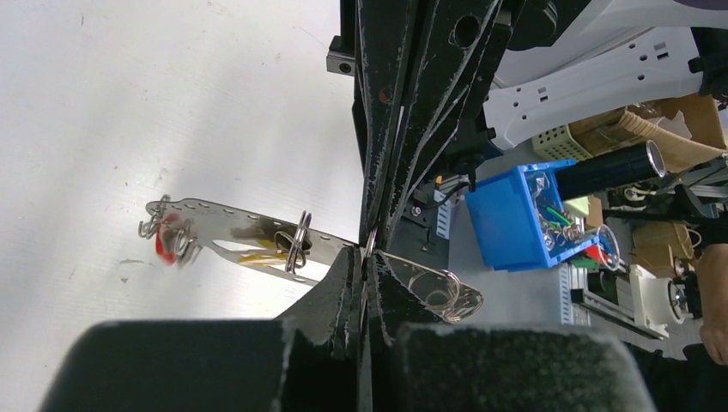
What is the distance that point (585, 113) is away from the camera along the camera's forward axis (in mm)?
404

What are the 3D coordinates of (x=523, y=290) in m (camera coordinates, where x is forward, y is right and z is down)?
(0.675, 0.281, 0.147)

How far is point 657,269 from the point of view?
11.143ft

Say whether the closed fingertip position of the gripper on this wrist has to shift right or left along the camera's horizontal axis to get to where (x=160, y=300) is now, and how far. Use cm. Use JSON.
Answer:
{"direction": "left", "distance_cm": 18.3}

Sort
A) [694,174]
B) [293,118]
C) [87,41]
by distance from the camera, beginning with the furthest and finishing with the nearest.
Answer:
[694,174] → [293,118] → [87,41]

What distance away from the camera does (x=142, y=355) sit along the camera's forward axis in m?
0.032

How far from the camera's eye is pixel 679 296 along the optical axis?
90.7 cm

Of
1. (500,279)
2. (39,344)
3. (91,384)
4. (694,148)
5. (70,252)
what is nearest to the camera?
(91,384)

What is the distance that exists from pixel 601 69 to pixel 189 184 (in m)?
0.435

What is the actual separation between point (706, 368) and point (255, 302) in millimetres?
1080

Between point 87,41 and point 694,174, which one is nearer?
point 87,41

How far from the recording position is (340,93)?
1.698ft

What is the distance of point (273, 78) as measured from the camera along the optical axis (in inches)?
18.01

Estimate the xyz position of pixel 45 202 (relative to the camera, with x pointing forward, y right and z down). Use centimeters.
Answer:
(29.7, -26.1, -0.6)

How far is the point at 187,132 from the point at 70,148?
3.86 inches

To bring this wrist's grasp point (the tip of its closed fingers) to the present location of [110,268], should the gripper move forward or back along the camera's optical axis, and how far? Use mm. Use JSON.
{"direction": "forward", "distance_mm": 163}

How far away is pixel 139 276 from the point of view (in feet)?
1.061

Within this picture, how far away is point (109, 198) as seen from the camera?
324 mm

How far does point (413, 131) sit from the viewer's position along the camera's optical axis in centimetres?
12.9

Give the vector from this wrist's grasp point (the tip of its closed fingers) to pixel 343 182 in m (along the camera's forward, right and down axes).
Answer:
(0.335, -0.031, -0.054)

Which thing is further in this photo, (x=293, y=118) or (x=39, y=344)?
(x=293, y=118)

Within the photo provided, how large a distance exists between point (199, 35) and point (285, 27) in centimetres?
11.9

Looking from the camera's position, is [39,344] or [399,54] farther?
[39,344]

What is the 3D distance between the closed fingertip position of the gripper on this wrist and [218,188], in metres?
0.283

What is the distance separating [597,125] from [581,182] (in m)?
0.110

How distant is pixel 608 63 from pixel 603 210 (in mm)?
3481

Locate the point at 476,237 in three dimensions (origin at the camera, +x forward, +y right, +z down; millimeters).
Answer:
(623, 181, 46)
